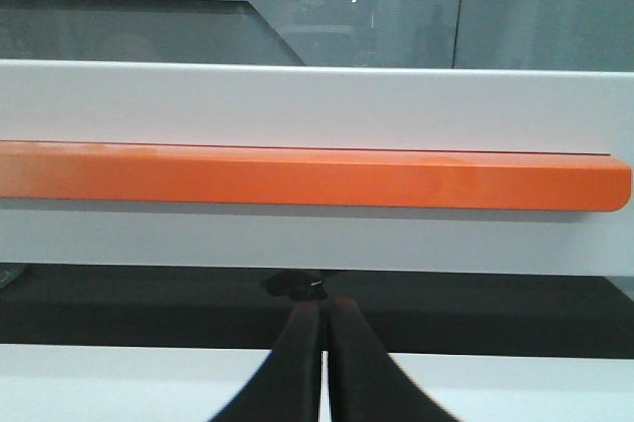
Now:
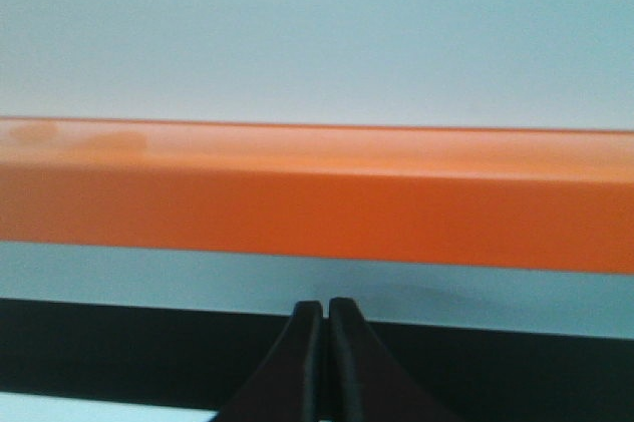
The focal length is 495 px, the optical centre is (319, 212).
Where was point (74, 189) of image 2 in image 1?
[121, 163]
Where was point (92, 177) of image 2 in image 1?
[131, 157]
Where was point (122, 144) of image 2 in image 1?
[145, 145]
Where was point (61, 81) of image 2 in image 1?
[110, 119]
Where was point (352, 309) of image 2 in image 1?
on the gripper
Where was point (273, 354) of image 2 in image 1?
on the gripper
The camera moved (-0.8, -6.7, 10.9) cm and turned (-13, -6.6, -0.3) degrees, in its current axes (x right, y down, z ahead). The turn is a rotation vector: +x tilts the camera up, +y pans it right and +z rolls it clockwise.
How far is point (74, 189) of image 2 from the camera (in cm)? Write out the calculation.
In image 1: (121, 163)
Lens distortion: small
Corrected for the turn = (121, 163) rotated by (13, 6.6, 0.3) degrees = (177, 48)
Parallax in y = 48 − 189 = -141 px
Pixels from centre = 48 − 212 = -164 px
Depth = (focal length × move down − pixels from centre × move ahead) ÷ parallax = (495 × (-6.7) − (-164) × 10.9) ÷ (-141) = (-3316.5 − (-1787.6)) ÷ (-141) = -1528.9 ÷ (-141) = 10.8 cm
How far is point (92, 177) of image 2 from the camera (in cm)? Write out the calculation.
In image 1: (131, 157)
Lens distortion: small
Corrected for the turn = (131, 157) rotated by (13, 6.6, 0.3) degrees = (187, 42)
Parallax in y = 42 − 177 = -135 px
Pixels from centre = 42 − 212 = -170 px
Depth = (focal length × move down − pixels from centre × move ahead) ÷ parallax = (495 × (-6.7) − (-170) × 10.9) ÷ (-135) = (-3316.5 − (-1853)) ÷ (-135) = -1463.5 ÷ (-135) = 10.8 cm
